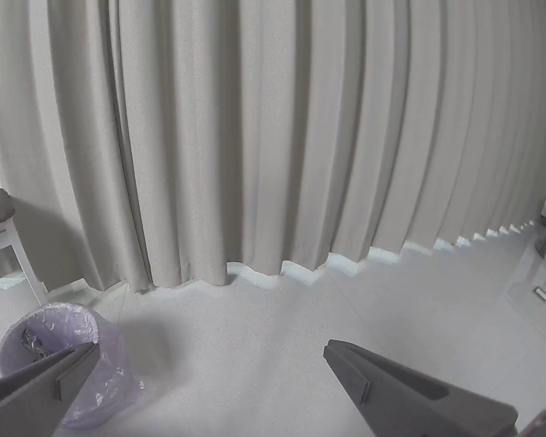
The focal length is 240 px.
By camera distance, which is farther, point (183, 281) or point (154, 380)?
point (183, 281)

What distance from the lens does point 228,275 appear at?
3.052 feet

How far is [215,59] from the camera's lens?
53.2cm

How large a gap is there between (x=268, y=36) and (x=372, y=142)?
460 millimetres

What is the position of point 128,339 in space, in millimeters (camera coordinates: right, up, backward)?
(-417, -370, -596)

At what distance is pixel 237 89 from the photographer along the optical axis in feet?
2.112

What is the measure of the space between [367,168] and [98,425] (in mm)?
1061

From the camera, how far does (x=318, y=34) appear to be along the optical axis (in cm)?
60.3

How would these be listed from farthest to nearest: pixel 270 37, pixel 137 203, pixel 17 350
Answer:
pixel 137 203 > pixel 270 37 > pixel 17 350

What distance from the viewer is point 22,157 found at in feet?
1.520

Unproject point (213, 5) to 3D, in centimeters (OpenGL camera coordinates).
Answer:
(-11.2, 52.1, -47.2)

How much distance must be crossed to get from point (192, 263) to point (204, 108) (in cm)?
51.7

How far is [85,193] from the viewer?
569 millimetres

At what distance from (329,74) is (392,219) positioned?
24.41 inches

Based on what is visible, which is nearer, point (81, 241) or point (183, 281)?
point (81, 241)

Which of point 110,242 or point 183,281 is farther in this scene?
point 183,281

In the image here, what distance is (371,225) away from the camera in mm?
943

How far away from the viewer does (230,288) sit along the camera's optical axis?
86.6cm

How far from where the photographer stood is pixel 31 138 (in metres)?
0.471

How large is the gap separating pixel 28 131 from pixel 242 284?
0.892 m

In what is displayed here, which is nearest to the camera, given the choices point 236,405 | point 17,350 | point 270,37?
point 17,350

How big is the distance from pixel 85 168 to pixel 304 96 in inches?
26.28

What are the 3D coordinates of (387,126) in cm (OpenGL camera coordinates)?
(38.0, 29.2, -76.6)
